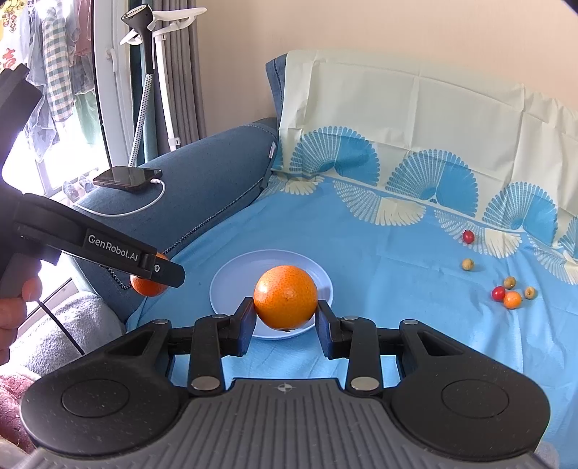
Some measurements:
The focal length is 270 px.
**Question:** To slide the orange located at (x=285, y=292) away from the small fruit located at (x=512, y=298), which way should I push it, left or right, from the camera's view?
**Answer:** left

**Question:** From the viewpoint of someone facing the lens, which side is the small fruit located at (x=512, y=298) on when compared to the orange located at (x=285, y=292), right or left?
**Answer:** left

**Question:** If the small fruit located at (x=512, y=298) were picked up and set down right beside the orange located at (x=285, y=292), would it have moved mostly toward the camera or away from the camera?
**Answer:** toward the camera

